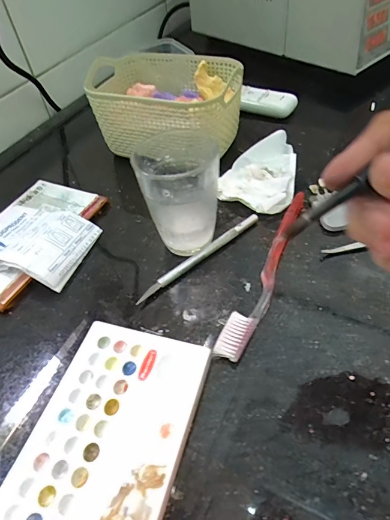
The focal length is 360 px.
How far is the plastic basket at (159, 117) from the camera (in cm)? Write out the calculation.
Edge pixels: (85, 94), (241, 94)
Actual span across the view ≈ 18.7 cm
Span in the image = 241 − 85 = 156 px
Distance from the camera = focal length × actual span ÷ span in the image = 360 × 18.7 ÷ 156 = 43.2 cm
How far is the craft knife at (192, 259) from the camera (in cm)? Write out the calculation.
Edge pixels: (138, 300), (258, 216)
Actual span across the view ≈ 13.0 cm
Span in the image = √((258 − 138)² + (300 − 216)²) = 146 px
Distance from the camera = focal length × actual span ÷ span in the image = 360 × 13.0 ÷ 146 = 32.1 cm
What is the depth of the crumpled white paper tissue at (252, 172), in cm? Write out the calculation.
Edge pixels: (277, 130), (277, 213)
Actual span across the view ≈ 8.9 cm
Span in the image = 213 − 130 = 83 px
Distance from the camera = focal length × actual span ÷ span in the image = 360 × 8.9 ÷ 83 = 38.6 cm
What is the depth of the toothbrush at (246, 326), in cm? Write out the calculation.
Edge pixels: (304, 198), (219, 357)
Actual span across the view ≈ 15.2 cm
Span in the image = √((304 − 219)² + (357 − 198)²) = 180 px
Distance from the camera = focal length × actual span ÷ span in the image = 360 × 15.2 ÷ 180 = 30.4 cm
